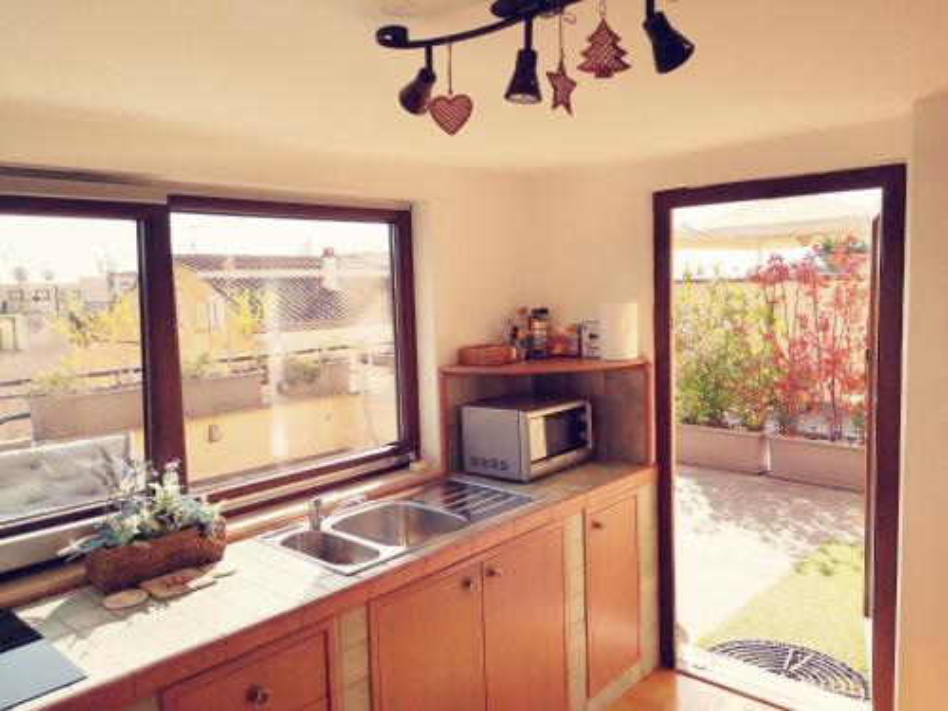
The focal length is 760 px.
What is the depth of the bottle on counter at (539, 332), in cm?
342.8
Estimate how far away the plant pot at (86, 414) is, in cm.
233.6
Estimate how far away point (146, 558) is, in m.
2.119
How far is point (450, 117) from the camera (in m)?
1.446
